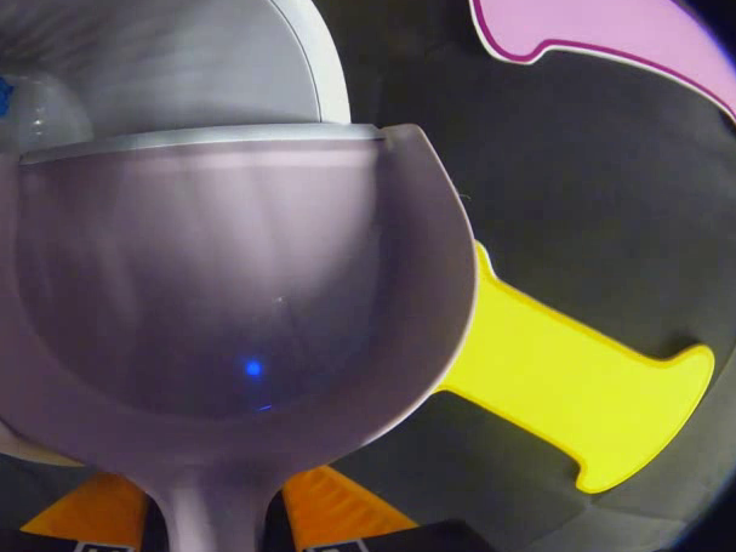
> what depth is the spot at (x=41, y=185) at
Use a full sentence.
The camera is separated from the spot at (x=41, y=185) by 12.1 centimeters.
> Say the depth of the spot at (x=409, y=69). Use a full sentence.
The camera's distance to the spot at (x=409, y=69) comes out to 36.2 centimeters.
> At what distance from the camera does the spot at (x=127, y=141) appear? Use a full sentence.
The distance from the camera to the spot at (x=127, y=141) is 13.7 centimeters.
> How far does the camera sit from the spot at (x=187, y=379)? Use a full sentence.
As far as I can tell, the spot at (x=187, y=379) is 13.6 centimeters from the camera.
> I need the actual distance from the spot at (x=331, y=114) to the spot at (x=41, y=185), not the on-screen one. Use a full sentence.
As the crow flies, the spot at (x=331, y=114) to the spot at (x=41, y=185) is 14.3 centimeters.
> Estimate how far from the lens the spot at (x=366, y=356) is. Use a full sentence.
From the lens, the spot at (x=366, y=356) is about 15.8 centimeters away.
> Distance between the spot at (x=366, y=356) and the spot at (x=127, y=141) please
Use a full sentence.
The segment joining the spot at (x=366, y=356) and the spot at (x=127, y=141) has a length of 14.9 centimeters.
